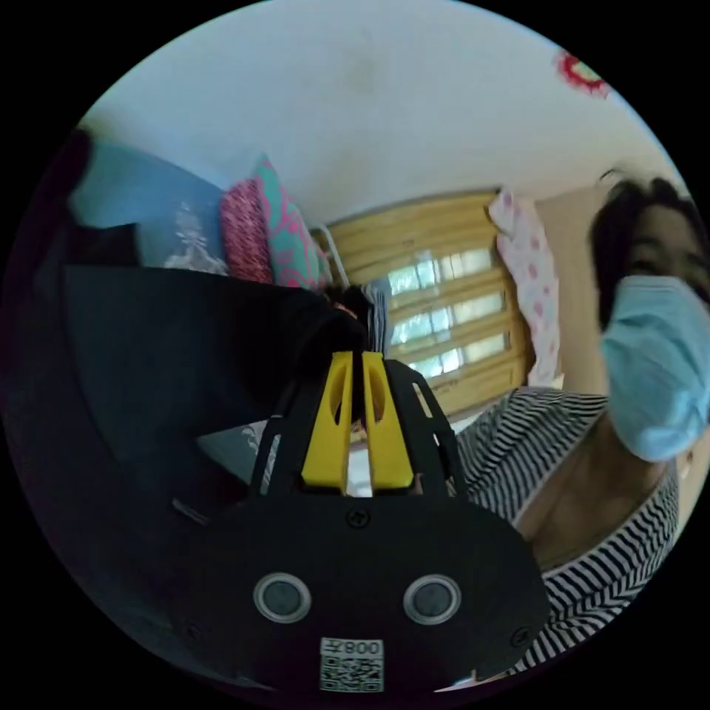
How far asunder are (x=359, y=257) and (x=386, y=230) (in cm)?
29.4

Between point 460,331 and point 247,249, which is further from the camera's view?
point 460,331

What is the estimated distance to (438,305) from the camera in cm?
155.4

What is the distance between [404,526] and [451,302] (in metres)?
1.749

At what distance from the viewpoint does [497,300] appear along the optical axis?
150.1 cm

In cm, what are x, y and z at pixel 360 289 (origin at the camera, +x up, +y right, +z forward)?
(38.6, 1.7, 107.2)

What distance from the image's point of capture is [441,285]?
4.894 ft

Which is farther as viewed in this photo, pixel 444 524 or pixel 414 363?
pixel 414 363

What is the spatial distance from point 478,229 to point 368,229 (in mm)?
869

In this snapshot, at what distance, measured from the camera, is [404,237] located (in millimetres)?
1366

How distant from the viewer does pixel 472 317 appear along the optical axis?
1.578m

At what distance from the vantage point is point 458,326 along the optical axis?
5.295 ft

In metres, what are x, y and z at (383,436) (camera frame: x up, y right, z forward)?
(-0.028, 0.010, 0.076)

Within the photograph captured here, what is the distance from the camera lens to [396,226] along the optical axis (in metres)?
1.340

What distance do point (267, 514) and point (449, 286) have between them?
1748mm

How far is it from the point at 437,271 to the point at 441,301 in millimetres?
241

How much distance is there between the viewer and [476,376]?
69.59 inches

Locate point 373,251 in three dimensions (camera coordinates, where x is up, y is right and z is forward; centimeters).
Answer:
(82.4, 11.7, 142.4)

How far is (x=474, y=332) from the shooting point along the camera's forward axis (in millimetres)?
1625

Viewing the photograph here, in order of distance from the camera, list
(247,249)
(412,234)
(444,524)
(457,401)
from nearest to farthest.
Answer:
(444,524), (247,249), (412,234), (457,401)

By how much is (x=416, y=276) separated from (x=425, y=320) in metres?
0.356

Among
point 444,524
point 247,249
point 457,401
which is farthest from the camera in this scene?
point 457,401

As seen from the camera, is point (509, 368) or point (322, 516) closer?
point (322, 516)
